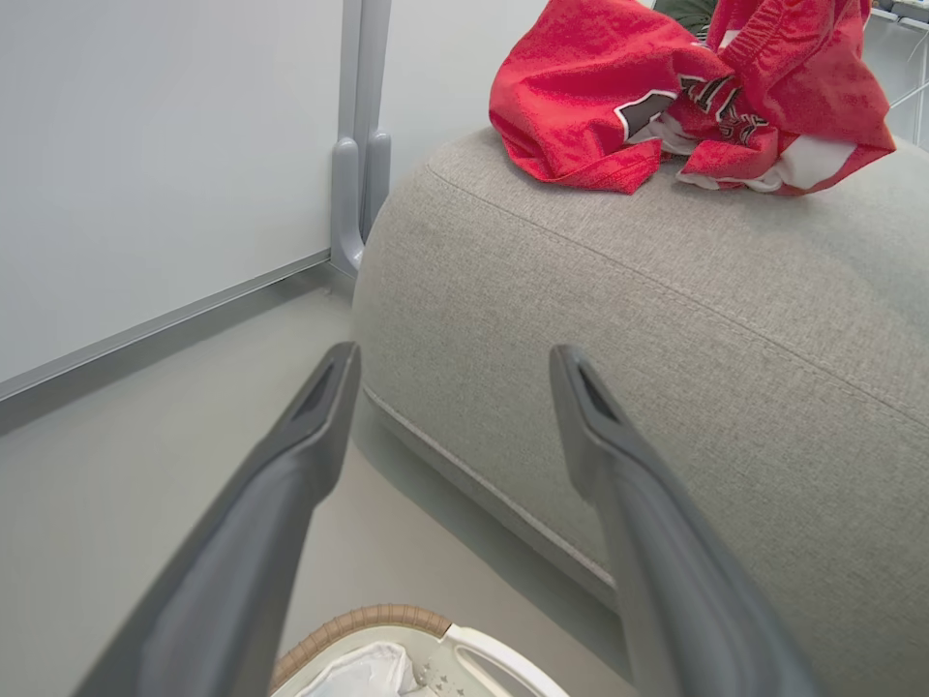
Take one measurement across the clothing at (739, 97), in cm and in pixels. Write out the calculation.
True size ≈ 24.7 cm
Endpoints: (490, 97), (884, 97)
Apparent size = 884 - 490 = 394 px
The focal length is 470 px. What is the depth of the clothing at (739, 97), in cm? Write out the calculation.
Depth = focal length × true size / apparent size = 470 × 24.7 / 394 = 29.5 cm
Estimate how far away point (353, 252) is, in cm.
68.9
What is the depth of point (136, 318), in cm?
50.1
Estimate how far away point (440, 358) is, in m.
0.36
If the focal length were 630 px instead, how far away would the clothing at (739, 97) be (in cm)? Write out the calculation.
Depth = focal length × true size / apparent size = 630 × 24.7 / 394 = 39.5 cm
